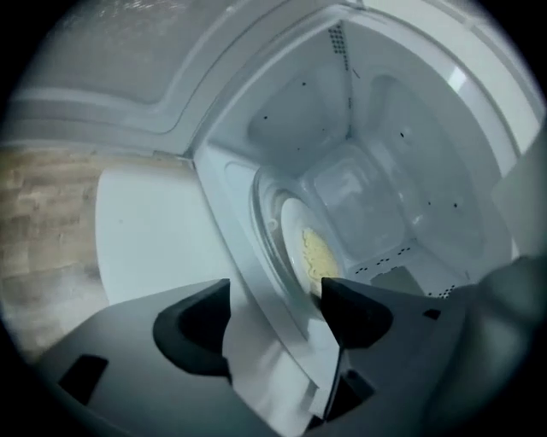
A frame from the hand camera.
**Can you tell how far the spot at pixel (208, 230) is from the camera in meters? Reply in plain English.**
About 0.121m from the camera.

**How far does the spot at pixel (218, 142) sit from the spot at pixel (335, 156) in meters? Reply in plain English.**
I get 0.269m.

**Distance of the spot at pixel (335, 156) from the lens in meters? Reply in plain English.**
Its depth is about 0.282m.

**Estimate depth: the spot at pixel (174, 252). Give it in meters. Reply in plain English.**
Looks like 0.086m.

